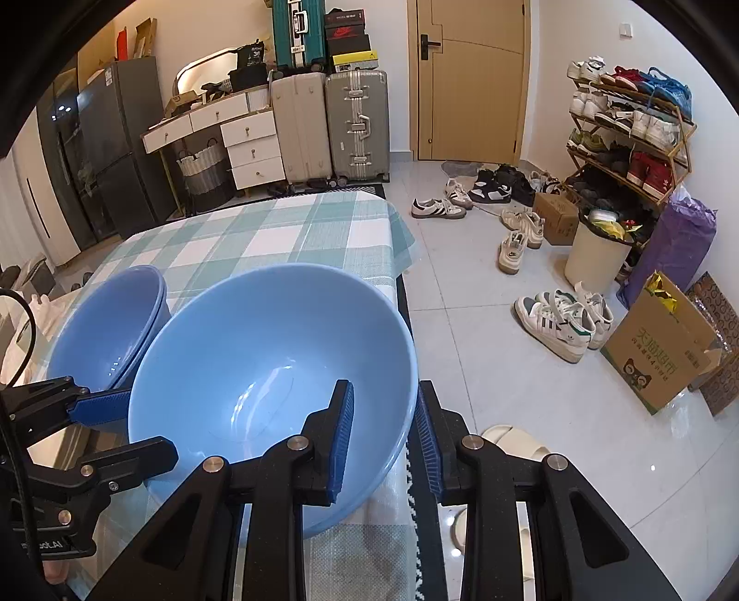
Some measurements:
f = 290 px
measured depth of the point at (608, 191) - 107 centimetres.
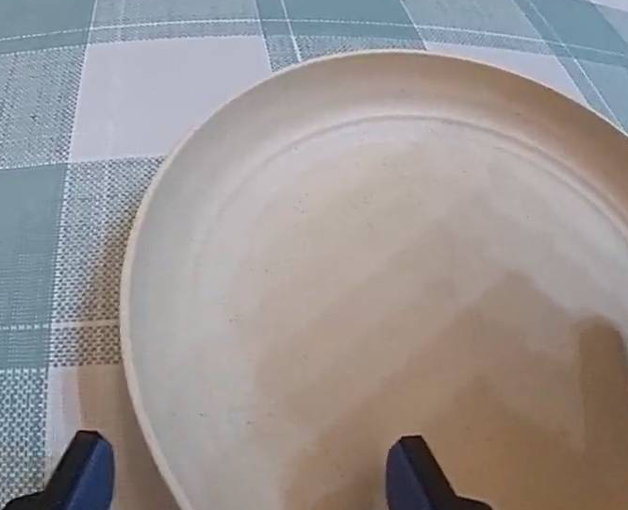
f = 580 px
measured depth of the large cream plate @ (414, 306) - 19 centimetres.
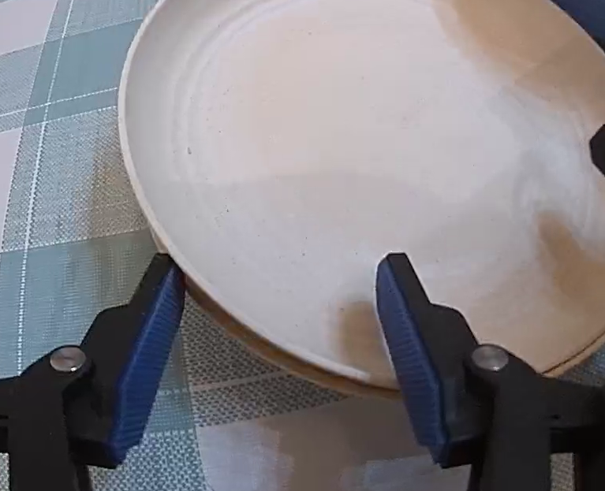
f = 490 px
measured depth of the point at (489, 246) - 17 centimetres.
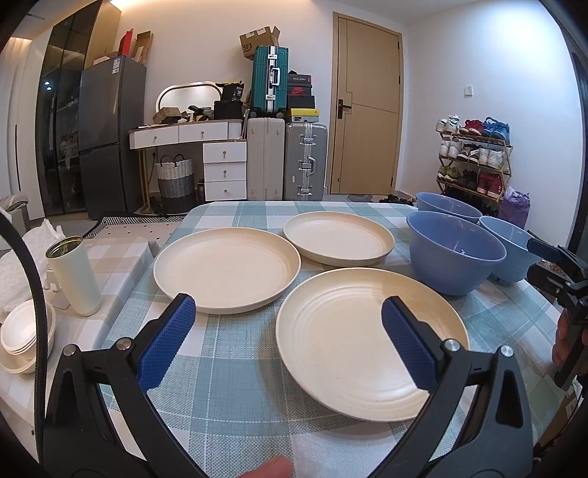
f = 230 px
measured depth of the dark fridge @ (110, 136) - 147 centimetres.
